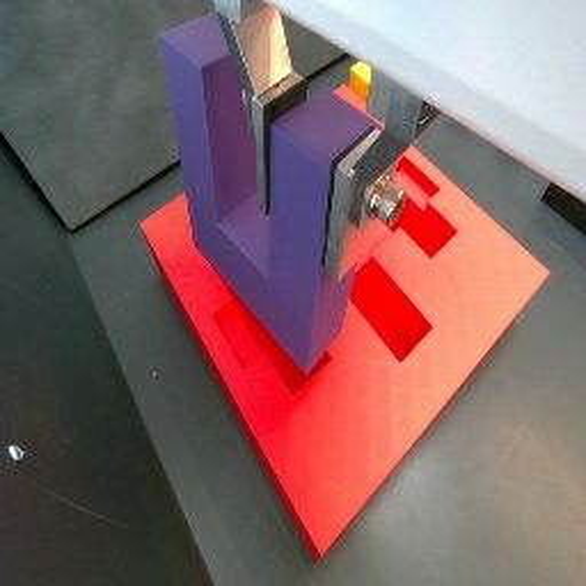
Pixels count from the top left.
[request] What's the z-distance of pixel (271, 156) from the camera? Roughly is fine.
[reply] About 14cm
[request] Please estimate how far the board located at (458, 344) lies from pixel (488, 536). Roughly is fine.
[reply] About 10cm
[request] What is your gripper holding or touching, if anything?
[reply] The gripper is holding a purple U-shaped block by one of its upright arms.
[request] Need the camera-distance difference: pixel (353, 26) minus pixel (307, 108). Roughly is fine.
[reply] About -6cm
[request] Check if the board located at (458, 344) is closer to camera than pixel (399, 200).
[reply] No
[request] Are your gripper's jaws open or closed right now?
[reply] Closed around an object
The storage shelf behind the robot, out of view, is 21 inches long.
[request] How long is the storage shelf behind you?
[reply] 21 inches
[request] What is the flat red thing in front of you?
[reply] It is a red board with rectangular slots cut into it.
